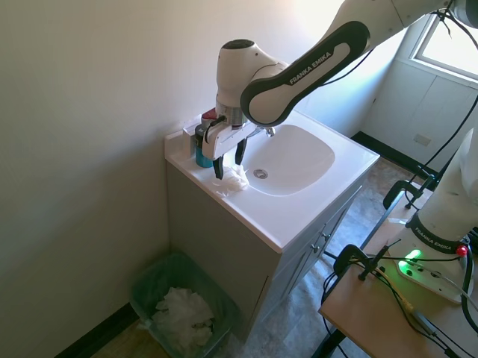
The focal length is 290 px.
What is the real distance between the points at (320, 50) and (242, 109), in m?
0.181
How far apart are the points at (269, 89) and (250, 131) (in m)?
0.270
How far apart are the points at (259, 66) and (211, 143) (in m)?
0.200
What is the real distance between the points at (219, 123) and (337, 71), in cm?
28.5
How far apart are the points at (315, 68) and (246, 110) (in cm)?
14.7
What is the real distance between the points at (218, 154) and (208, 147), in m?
0.036
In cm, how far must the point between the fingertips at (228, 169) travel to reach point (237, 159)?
4.2
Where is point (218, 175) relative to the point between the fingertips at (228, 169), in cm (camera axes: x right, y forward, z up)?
-2.8, -3.7, -1.8
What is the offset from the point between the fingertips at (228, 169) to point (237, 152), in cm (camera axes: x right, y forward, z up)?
2.6, 0.1, 5.0
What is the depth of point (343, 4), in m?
0.517
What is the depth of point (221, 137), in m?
0.699
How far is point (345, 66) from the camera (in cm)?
51.1
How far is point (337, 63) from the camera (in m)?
0.507
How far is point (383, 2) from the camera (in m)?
0.473
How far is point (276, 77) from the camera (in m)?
0.544
